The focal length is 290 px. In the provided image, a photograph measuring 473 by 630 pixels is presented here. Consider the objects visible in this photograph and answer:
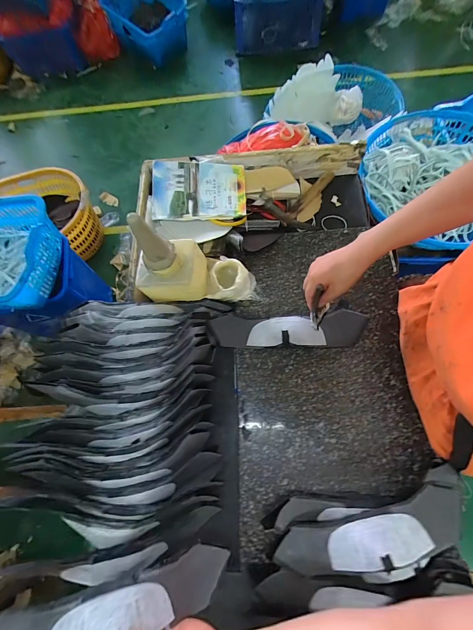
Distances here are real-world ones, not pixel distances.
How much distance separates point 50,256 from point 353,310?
0.983 meters

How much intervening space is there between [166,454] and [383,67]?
1987 mm

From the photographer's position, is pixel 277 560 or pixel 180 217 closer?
pixel 277 560

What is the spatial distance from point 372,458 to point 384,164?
0.838 metres

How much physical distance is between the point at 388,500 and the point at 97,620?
444 mm

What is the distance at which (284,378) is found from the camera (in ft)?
1.894

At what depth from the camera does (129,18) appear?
176.1 cm

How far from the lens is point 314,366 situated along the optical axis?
579 millimetres

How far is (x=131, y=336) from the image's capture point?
52.4 centimetres

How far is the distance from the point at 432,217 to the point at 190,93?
6.140 feet

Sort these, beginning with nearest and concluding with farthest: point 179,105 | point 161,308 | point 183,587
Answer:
point 183,587
point 161,308
point 179,105

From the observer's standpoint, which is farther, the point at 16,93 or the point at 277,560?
the point at 16,93

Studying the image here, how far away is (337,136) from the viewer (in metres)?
1.150

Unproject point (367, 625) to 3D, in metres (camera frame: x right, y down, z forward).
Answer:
(0.121, 0.287, 0.271)

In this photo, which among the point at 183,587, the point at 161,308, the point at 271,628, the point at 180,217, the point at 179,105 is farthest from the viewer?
the point at 179,105

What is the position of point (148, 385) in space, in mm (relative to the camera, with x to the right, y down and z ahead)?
(-147, 117, 494)

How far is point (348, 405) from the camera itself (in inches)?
21.59

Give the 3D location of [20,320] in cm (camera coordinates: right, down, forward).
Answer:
(-83.8, 2.2, 114.9)

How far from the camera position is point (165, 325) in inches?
22.01

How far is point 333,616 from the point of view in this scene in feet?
0.984

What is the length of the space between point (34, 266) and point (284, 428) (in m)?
0.893

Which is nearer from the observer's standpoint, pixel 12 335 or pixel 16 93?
pixel 12 335

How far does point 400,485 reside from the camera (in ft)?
1.633
